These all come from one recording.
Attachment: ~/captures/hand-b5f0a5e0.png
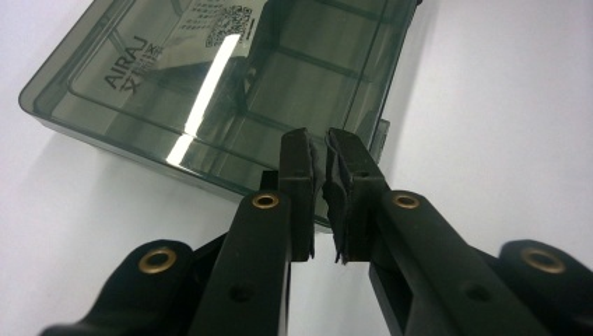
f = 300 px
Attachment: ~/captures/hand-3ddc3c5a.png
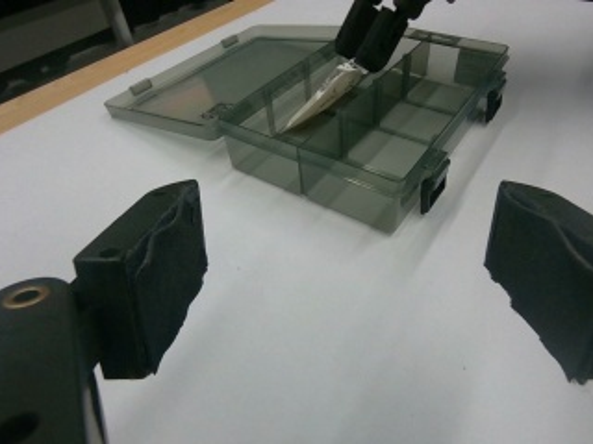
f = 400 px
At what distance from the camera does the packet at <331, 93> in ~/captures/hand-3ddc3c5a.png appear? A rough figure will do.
Looking through the camera, the packet at <331, 93> in ~/captures/hand-3ddc3c5a.png is about 31 cm away.

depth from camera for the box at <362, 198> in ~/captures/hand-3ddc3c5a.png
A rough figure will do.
Along the camera's viewing axis, the box at <362, 198> in ~/captures/hand-3ddc3c5a.png is 23 cm out.

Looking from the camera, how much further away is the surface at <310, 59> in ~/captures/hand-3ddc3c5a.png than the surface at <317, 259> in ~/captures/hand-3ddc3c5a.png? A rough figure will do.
From the viewpoint, the surface at <310, 59> in ~/captures/hand-3ddc3c5a.png is farther than the surface at <317, 259> in ~/captures/hand-3ddc3c5a.png by approximately 9 cm.

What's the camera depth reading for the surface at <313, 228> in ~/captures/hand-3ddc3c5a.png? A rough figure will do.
The range from the camera to the surface at <313, 228> in ~/captures/hand-3ddc3c5a.png is 24 cm.

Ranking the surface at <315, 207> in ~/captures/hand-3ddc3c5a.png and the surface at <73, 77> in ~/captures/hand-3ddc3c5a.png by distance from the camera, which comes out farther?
Depth comparison of the surface at <315, 207> in ~/captures/hand-3ddc3c5a.png and the surface at <73, 77> in ~/captures/hand-3ddc3c5a.png: the farther is the surface at <73, 77> in ~/captures/hand-3ddc3c5a.png.

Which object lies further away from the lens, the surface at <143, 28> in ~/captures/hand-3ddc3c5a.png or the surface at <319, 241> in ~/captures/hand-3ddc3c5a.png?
Of the surface at <143, 28> in ~/captures/hand-3ddc3c5a.png and the surface at <319, 241> in ~/captures/hand-3ddc3c5a.png, the one farther from the camera is the surface at <143, 28> in ~/captures/hand-3ddc3c5a.png.

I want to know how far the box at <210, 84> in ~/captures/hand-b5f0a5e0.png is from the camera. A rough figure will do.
The box at <210, 84> in ~/captures/hand-b5f0a5e0.png appears at a camera distance of 17 cm.

